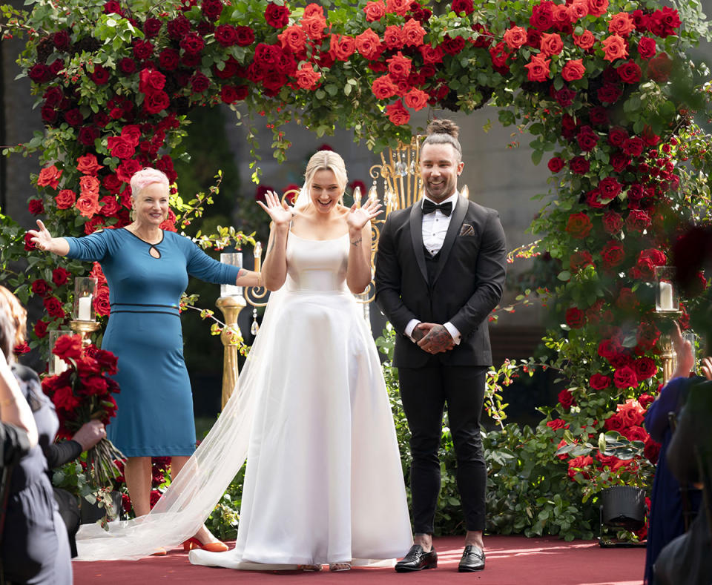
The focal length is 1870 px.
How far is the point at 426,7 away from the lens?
9.64 m

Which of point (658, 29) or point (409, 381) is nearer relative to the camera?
point (409, 381)

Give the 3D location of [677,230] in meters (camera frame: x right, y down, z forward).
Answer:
(0.35, -0.07, 2.04)

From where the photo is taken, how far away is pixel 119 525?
859 centimetres

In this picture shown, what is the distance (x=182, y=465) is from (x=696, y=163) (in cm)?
264

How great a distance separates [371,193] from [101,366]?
11.2 feet

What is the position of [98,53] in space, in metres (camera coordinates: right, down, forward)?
(-1.30, -1.20, 9.39)

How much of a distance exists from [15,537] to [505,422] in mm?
14723

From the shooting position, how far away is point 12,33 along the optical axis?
974 cm

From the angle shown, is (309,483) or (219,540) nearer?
(309,483)

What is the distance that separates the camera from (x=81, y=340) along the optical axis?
18.1ft

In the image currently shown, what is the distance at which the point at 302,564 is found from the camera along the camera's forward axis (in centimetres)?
746

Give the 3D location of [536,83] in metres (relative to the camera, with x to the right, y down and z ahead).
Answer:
(0.93, -1.07, 9.58)

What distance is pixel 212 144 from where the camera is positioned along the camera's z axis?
67.1ft

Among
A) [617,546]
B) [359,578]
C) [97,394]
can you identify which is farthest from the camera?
[617,546]

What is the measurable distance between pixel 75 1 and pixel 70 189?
96 cm

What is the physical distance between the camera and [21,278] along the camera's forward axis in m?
9.58

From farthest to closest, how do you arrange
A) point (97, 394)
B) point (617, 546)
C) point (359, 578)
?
point (617, 546), point (359, 578), point (97, 394)

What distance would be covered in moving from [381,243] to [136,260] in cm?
113

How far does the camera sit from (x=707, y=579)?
389 centimetres

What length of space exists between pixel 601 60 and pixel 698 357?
170 cm

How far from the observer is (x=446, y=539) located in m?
9.59
